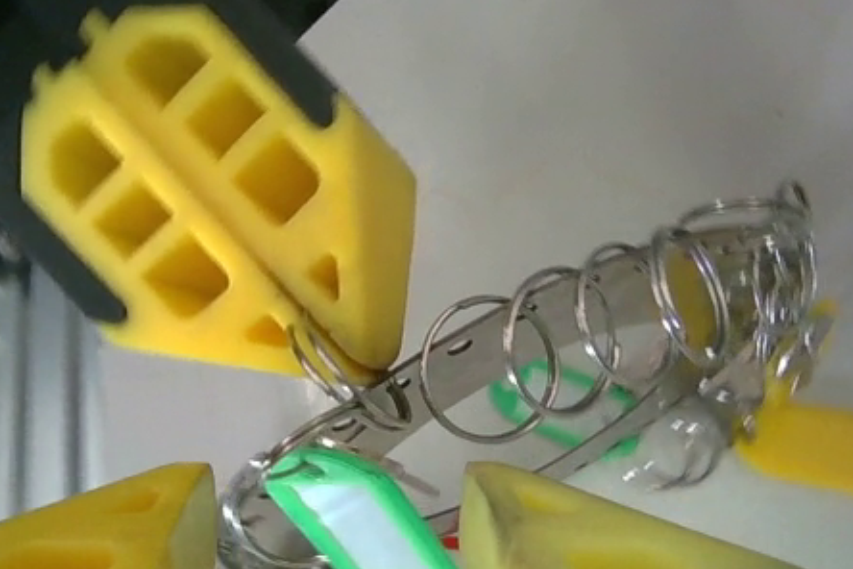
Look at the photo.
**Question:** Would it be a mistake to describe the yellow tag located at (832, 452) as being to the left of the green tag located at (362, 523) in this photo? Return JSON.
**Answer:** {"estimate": "yes"}

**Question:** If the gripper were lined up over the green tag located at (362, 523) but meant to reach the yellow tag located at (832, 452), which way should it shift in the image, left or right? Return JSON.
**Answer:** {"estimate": "right"}

